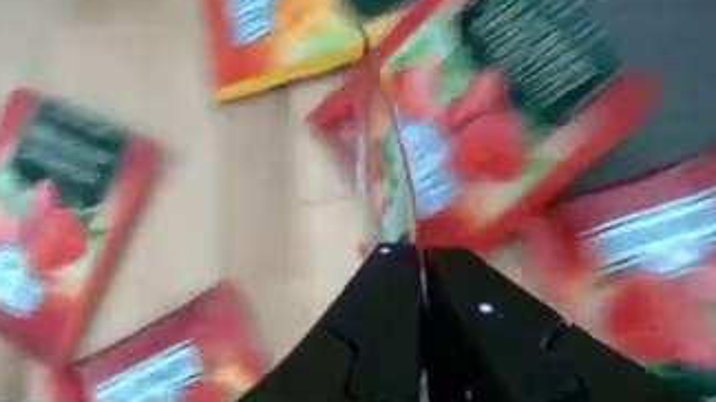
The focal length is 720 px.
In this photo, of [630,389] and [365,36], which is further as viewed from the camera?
[365,36]

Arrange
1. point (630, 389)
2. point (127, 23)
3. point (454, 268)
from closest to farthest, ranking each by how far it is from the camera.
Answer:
point (630, 389) → point (454, 268) → point (127, 23)

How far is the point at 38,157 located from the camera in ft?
0.768

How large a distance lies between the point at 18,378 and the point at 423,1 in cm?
16.7

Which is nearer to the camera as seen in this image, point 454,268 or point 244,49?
point 454,268

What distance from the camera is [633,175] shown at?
185 mm

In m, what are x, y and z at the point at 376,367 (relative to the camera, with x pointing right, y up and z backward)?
(0.002, -0.015, -0.068)

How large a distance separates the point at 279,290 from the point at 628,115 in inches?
4.15

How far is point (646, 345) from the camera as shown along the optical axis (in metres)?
0.173

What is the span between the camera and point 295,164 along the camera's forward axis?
0.214 metres

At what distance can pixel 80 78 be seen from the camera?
242 millimetres

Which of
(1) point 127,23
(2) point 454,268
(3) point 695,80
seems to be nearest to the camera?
(2) point 454,268

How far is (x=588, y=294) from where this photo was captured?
179mm

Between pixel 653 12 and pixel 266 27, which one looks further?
pixel 266 27

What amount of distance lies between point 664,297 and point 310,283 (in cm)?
9.2

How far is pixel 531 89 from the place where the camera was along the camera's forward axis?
0.189 m

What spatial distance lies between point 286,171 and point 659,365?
111mm

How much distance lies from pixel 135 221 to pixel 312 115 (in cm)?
6.5

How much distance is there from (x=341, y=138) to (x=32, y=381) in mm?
119

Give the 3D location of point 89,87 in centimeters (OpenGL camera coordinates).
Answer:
(-9.1, 3.9, -24.0)

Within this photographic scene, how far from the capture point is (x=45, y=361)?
8.63 inches

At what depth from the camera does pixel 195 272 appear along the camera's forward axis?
21.6 centimetres

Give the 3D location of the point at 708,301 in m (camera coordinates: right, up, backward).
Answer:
(0.082, -0.023, -0.171)
